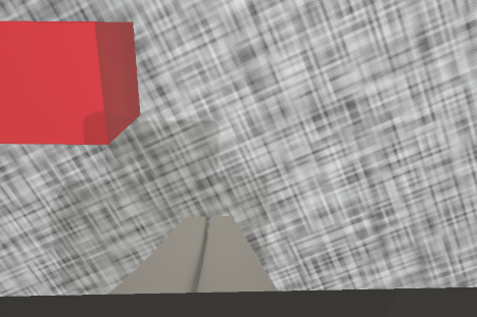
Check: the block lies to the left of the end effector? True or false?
True.
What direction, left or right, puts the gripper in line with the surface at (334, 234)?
Confirmed: right.
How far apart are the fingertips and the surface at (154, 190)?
Something like 13.3 centimeters.
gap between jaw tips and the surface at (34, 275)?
Around 21.9 centimeters, I'd say.
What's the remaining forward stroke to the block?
5.9 centimeters or so.
